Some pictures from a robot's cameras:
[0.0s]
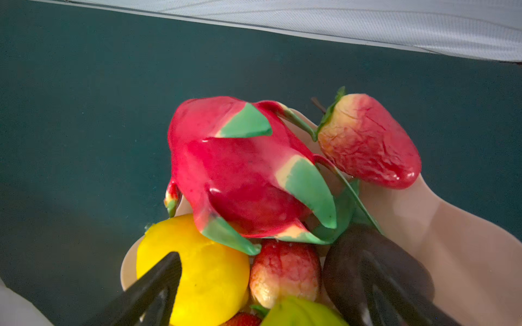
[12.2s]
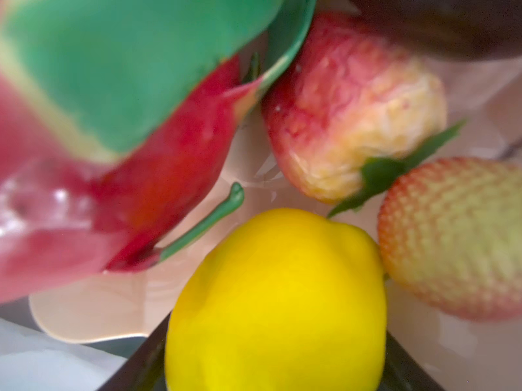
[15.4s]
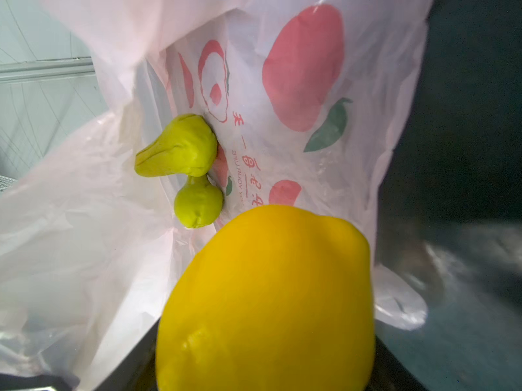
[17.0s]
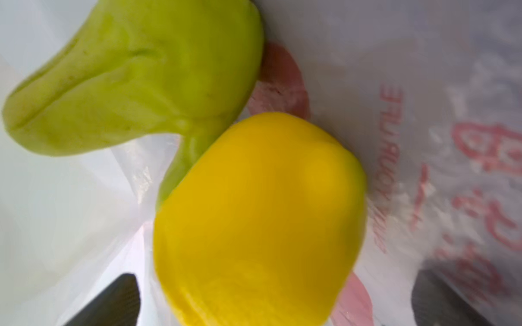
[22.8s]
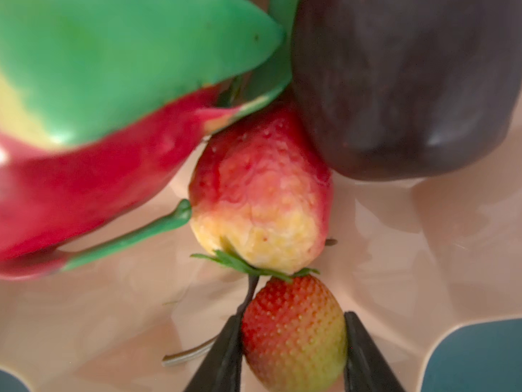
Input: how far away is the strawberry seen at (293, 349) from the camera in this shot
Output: 7.8 cm
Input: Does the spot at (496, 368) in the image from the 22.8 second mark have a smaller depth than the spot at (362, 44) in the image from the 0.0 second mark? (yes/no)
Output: Yes
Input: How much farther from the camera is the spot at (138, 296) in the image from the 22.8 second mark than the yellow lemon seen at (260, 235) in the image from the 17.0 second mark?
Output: 4.8 cm
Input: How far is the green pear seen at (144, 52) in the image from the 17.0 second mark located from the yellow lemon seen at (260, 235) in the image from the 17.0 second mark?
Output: 6.2 cm
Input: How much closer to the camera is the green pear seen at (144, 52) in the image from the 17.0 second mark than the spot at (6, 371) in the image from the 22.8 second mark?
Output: 2.5 cm
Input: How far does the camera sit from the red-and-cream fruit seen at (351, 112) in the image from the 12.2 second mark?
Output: 5.6 cm
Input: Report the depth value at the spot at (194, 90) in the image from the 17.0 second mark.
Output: 9.1 cm
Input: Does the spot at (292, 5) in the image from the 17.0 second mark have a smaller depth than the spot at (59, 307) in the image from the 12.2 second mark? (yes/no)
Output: Yes
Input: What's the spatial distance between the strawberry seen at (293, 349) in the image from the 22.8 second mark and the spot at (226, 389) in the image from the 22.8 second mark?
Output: 2.3 cm
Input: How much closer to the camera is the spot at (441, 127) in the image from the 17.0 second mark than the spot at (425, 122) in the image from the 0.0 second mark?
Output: 13.7 cm
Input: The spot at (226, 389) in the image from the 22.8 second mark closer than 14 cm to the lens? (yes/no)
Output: Yes
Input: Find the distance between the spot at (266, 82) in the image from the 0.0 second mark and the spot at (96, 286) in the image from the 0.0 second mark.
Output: 28.2 cm
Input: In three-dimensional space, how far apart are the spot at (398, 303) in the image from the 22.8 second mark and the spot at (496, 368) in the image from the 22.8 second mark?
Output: 11.8 cm
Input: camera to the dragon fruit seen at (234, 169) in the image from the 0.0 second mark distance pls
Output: 9.9 cm
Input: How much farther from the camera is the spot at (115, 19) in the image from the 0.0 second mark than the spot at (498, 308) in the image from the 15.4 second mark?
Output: 14.9 cm
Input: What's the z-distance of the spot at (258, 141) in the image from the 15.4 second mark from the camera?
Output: 16.0 cm
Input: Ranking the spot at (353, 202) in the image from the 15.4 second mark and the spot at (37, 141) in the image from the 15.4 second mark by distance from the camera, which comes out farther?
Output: The spot at (37, 141) in the image from the 15.4 second mark
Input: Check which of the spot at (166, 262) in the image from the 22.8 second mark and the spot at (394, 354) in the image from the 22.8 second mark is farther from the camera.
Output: The spot at (166, 262) in the image from the 22.8 second mark
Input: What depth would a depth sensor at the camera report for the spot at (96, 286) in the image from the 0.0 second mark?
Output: 19.7 cm
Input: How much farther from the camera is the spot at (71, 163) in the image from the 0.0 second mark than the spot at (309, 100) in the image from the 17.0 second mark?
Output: 11.3 cm
